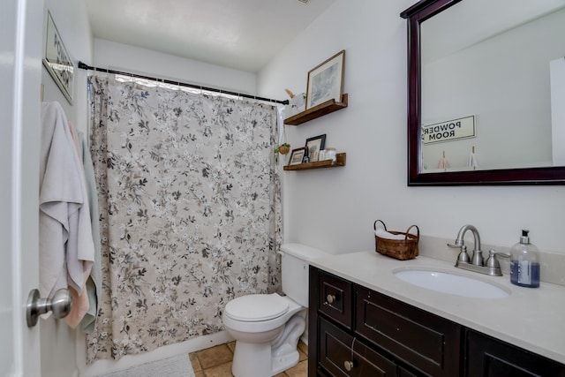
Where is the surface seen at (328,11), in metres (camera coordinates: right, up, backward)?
(0.34, 1.28, -1.97)

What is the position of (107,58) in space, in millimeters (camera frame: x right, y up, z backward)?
(-1577, 1168, -2451)

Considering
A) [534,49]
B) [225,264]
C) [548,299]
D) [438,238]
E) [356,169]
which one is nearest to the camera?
[548,299]

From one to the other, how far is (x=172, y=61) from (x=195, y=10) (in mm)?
825

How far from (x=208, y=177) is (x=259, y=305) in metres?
1.00

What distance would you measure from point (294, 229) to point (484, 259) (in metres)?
1.47

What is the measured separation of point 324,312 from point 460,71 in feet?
4.02

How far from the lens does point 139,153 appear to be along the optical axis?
190 centimetres

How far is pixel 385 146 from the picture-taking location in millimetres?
1536

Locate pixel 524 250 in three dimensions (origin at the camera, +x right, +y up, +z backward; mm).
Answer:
(826, -211, -928)

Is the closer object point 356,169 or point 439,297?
point 439,297

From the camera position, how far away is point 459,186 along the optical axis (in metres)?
1.20

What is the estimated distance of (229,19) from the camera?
83.5 inches

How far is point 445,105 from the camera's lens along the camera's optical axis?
1263 mm

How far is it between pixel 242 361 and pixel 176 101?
6.07 ft

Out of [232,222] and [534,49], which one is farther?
[232,222]

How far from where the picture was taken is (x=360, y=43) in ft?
5.58

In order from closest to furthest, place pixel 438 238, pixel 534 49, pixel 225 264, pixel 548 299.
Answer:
1. pixel 548 299
2. pixel 534 49
3. pixel 438 238
4. pixel 225 264

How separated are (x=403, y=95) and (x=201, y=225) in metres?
1.62

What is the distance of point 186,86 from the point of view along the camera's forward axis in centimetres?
205

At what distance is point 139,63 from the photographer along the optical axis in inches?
101

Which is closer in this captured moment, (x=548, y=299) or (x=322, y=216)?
(x=548, y=299)

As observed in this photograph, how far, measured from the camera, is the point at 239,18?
2.11m
